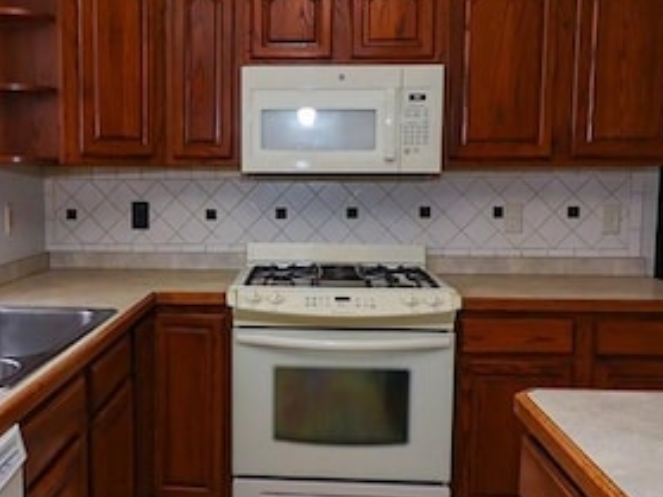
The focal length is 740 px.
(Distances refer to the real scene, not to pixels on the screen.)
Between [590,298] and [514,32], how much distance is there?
1.01m

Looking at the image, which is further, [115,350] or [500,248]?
[500,248]

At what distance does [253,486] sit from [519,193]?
1620 millimetres

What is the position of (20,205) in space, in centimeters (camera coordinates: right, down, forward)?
(-125, -17, 288)

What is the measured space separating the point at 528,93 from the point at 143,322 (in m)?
1.64

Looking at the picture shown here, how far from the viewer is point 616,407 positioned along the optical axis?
135cm

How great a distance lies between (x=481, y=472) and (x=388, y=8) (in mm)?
1713

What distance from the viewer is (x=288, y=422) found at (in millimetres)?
2554

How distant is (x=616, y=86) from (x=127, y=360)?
2016 millimetres

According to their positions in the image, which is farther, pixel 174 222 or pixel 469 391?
pixel 174 222

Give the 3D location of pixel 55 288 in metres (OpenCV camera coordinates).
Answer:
(-0.99, 0.15, 2.58)

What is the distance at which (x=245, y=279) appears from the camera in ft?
9.00

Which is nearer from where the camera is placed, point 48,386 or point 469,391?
point 48,386

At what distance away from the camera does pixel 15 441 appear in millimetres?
1319

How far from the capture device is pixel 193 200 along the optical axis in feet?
10.4

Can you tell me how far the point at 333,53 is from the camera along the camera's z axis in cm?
282

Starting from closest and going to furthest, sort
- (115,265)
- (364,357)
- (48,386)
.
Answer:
(48,386) → (364,357) → (115,265)

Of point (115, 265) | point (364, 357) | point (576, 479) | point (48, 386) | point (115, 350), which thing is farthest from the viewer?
point (115, 265)

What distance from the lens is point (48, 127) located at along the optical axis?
2.60m

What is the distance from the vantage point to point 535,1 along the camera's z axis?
283 cm

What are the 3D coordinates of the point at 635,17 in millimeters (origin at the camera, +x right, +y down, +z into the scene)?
(1096, -841, 2848)

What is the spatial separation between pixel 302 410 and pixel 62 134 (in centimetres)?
129

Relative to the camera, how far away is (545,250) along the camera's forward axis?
323cm
